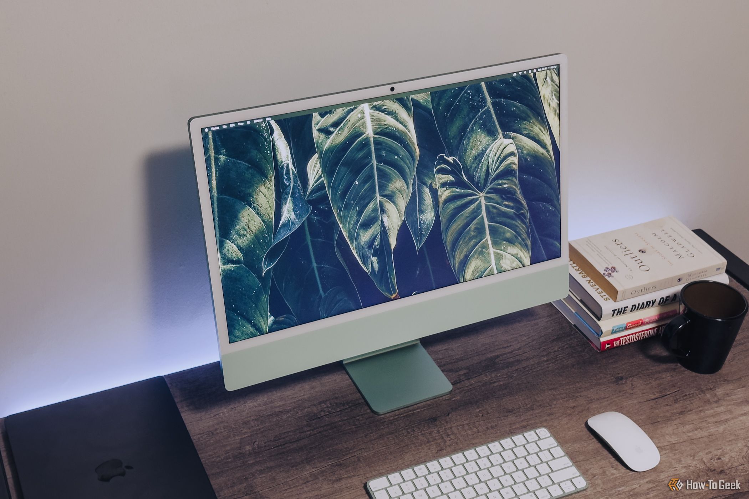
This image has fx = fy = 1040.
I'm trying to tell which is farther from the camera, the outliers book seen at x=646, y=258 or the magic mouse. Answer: outliers book
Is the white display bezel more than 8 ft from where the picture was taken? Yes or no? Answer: no
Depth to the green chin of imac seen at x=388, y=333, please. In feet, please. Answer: 5
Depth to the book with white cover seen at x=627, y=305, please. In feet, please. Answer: 5
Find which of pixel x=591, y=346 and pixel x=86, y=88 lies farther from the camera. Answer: pixel x=591, y=346
